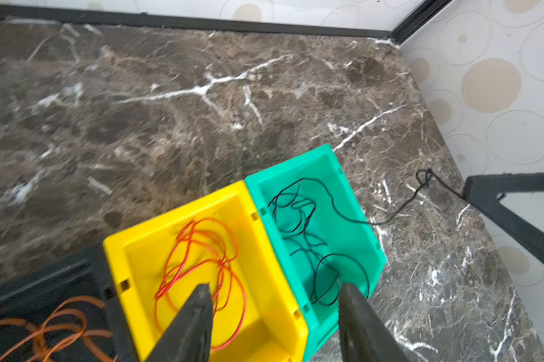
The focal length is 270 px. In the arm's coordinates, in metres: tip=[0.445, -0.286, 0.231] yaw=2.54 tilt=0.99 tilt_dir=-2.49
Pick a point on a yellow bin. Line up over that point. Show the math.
Yellow bin: pixel (261, 357)
Spot straight below the gripper: (181, 291)
Offset right in the picture ≈ 0.082 m
Offset up in the picture ≈ -0.056 m
Picture right, in the arm's axes = (cos(yaw), sin(yaw)) = (cos(2.54), sin(2.54)) = (-0.824, 0.566)
Picture up, in the arm's axes = (-sin(yaw), cos(yaw)) = (-0.566, -0.824)
Move = offset right · picture right + offset up · picture up = 0.082 · (-0.824, 0.566) + (-0.056) · (-0.566, -0.824) = (-0.036, 0.093) m
Target = tip + move = (0.445, -0.286) + (-0.036, 0.093) = (0.409, -0.193) m
Distance to move = √((-0.036)² + 0.093²) = 0.100 m
Already lined up (within 0.02 m)? 0.100 ≥ 0.02, so no
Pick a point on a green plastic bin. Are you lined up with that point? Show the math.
Green plastic bin: pixel (348, 239)
Spot straight below the gripper: (181, 291)
Offset right in the picture ≈ 0.183 m
Offset up in the picture ≈ 0.052 m
Picture right, in the arm's axes = (cos(yaw), sin(yaw)) = (cos(2.54), sin(2.54)) = (-0.824, 0.566)
Picture up, in the arm's axes = (-sin(yaw), cos(yaw)) = (-0.566, -0.824)
Move = offset right · picture right + offset up · picture up = 0.183 · (-0.824, 0.566) + 0.052 · (-0.566, -0.824) = (-0.180, 0.061) m
Target = tip + move = (0.445, -0.286) + (-0.180, 0.061) = (0.265, -0.225) m
Distance to move = √((-0.180)² + 0.061²) = 0.190 m
Lined up (within 0.02 m)? 0.190 ≥ 0.02, so no
